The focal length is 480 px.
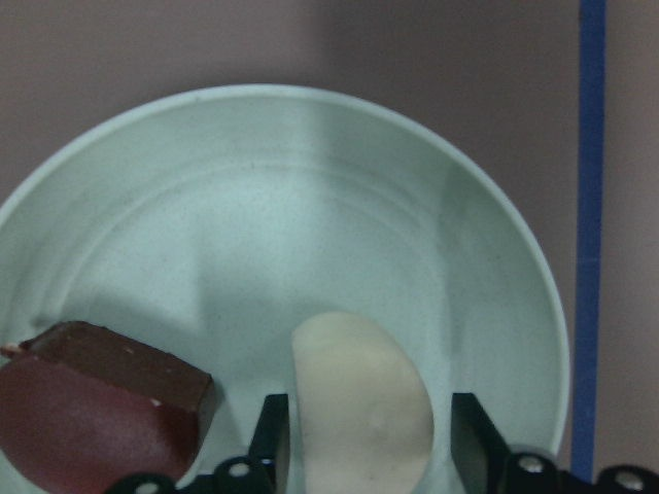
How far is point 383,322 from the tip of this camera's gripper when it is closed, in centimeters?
3.4

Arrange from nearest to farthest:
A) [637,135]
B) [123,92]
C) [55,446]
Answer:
[55,446]
[123,92]
[637,135]

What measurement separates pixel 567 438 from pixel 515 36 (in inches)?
6.25

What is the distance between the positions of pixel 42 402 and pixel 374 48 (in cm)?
14.9

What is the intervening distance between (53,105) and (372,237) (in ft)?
0.377

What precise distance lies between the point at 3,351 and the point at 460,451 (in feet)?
0.459

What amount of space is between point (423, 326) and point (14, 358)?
0.130m

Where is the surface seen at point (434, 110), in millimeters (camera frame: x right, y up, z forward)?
(36, 49, 169)

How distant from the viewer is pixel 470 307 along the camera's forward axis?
172mm

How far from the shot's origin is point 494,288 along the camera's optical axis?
0.167 metres

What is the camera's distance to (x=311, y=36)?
6.35 inches

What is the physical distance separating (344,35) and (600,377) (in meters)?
0.165

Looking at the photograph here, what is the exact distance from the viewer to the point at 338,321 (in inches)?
6.60

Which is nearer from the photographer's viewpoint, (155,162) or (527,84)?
(155,162)

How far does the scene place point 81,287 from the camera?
6.27 inches

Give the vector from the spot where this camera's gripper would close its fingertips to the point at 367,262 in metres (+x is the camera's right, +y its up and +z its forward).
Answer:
(0.000, 0.052, 0.010)

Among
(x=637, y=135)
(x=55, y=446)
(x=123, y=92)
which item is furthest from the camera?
(x=637, y=135)

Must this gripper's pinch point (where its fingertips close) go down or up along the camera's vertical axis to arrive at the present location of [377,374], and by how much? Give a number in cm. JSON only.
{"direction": "up", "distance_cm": 2.1}

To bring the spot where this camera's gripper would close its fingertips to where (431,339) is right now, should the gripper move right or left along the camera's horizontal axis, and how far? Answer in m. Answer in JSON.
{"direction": "right", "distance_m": 0.025}

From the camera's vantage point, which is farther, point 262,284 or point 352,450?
point 262,284

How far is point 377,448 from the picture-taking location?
5.56 inches

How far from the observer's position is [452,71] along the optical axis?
0.168 m

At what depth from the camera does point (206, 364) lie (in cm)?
17.1

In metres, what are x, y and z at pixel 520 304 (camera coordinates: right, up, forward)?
(0.065, -0.019, 0.165)

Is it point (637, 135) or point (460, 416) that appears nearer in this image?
point (460, 416)

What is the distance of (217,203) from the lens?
16.1 centimetres

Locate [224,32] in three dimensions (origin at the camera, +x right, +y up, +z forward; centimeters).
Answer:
(-3.6, 7.2, 15.8)
